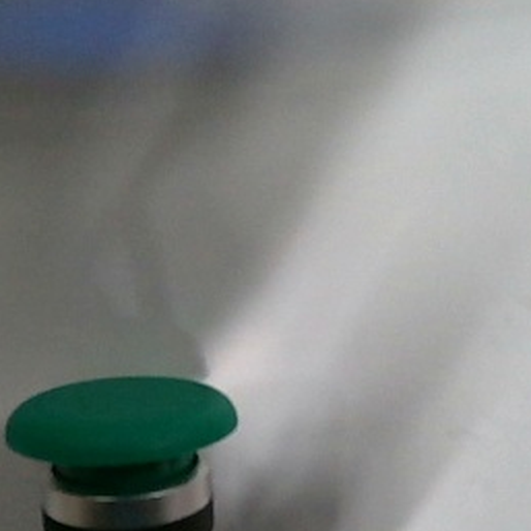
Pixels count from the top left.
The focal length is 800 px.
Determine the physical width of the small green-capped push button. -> 36 mm.
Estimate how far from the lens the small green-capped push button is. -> 126 mm.
